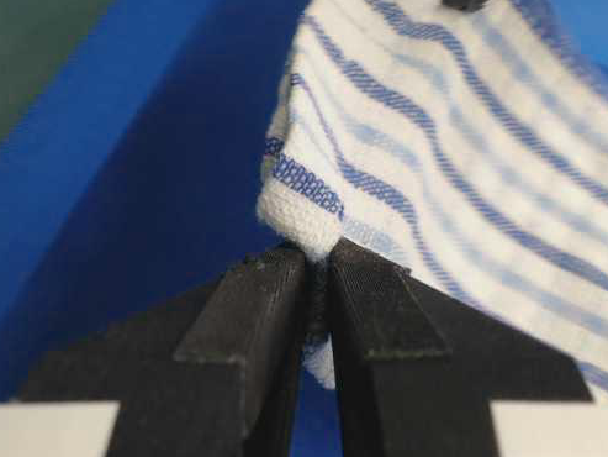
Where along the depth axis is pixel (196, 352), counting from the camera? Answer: 9.5 cm
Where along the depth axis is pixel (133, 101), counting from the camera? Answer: 26.6 cm
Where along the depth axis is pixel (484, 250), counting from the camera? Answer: 23.9 cm
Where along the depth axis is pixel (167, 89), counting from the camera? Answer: 26.7 cm
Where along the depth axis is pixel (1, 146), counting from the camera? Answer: 26.1 cm
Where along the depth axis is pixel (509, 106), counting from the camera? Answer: 25.9 cm
